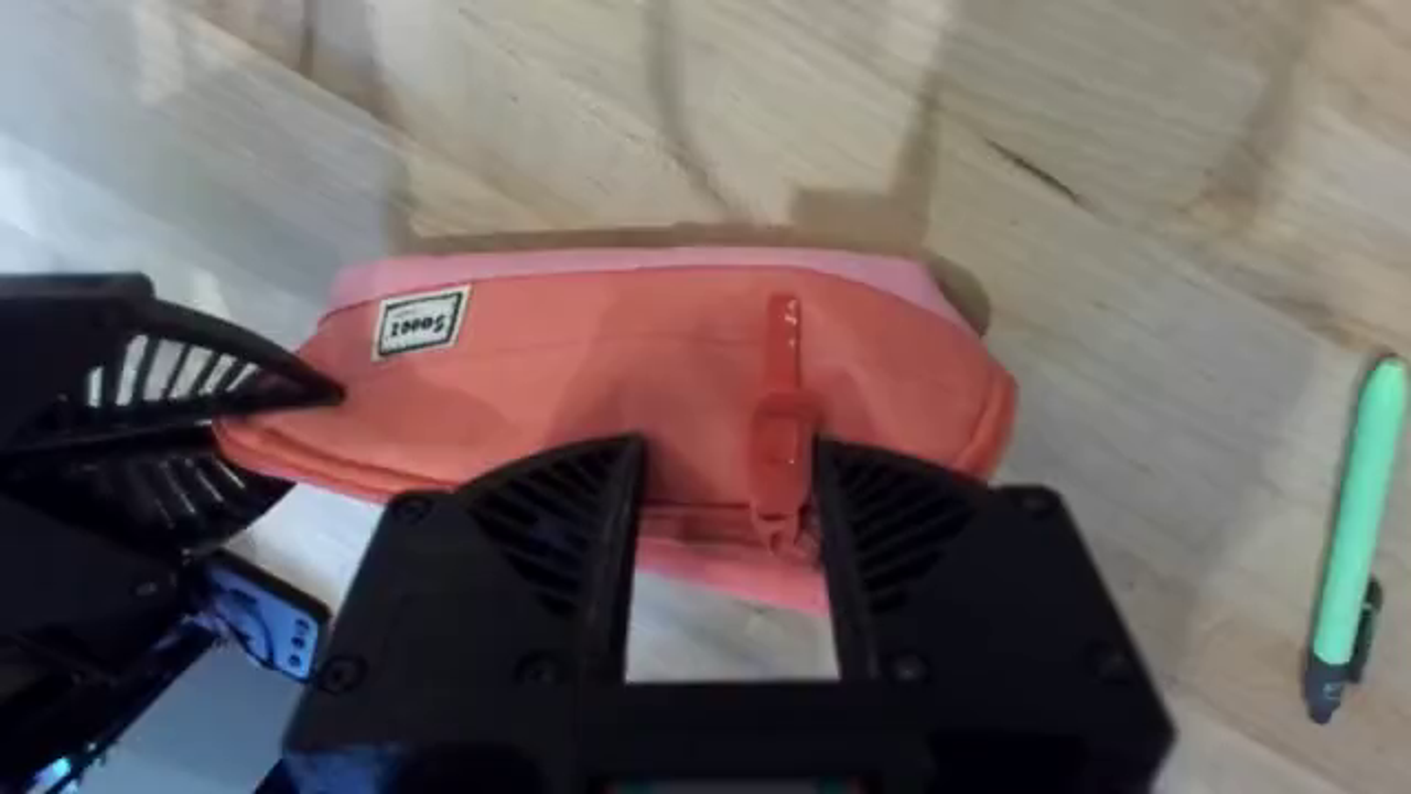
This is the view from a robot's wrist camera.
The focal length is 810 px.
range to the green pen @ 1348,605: 252 millimeters.
